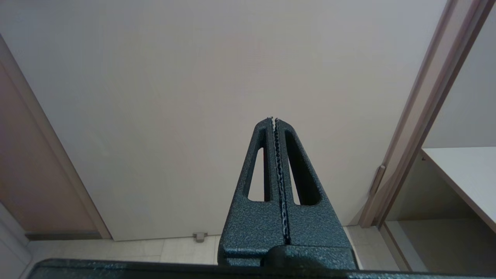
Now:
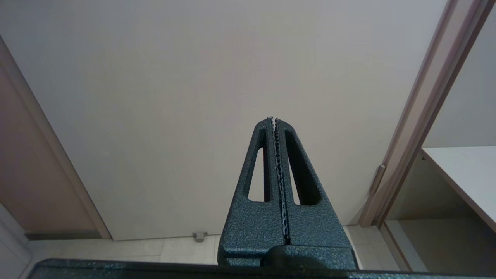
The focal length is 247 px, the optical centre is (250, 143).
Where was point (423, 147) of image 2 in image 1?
[423, 147]
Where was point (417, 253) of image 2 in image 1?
[417, 254]
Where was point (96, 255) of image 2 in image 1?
[96, 255]
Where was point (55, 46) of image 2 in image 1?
[56, 47]
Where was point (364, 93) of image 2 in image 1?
[363, 94]
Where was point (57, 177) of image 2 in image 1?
[57, 178]
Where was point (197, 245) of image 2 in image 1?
[197, 245]
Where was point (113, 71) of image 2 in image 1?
[113, 72]
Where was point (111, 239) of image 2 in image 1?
[111, 239]
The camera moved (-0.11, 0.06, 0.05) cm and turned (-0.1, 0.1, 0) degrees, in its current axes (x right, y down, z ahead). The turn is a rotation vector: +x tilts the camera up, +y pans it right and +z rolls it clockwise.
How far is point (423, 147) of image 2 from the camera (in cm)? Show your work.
Same point in image 1: (423, 147)
Lens distortion: small
Without the rotation = (423, 147) rotated by (0.1, -0.1, 0) degrees = (422, 147)
Shift in x = 422 - 423 = -1 px, too small to triangulate
Depth by eye ~ 68.8 cm
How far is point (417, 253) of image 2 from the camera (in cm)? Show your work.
Same point in image 1: (417, 254)
Lens distortion: small
Without the rotation = (417, 254) rotated by (0.1, -0.1, 0) degrees = (416, 253)
Shift in x = 416 - 417 = -1 px, too small to triangulate
Depth by eye ~ 80.1 cm
